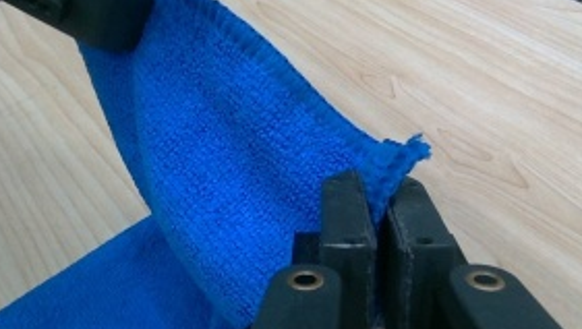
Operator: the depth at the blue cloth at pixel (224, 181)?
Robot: 11.2 cm
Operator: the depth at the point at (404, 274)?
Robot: 7.1 cm
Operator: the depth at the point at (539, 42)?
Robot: 31.3 cm
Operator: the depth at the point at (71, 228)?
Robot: 24.8 cm
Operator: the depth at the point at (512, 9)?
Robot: 34.1 cm
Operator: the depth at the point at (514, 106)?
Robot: 27.4 cm
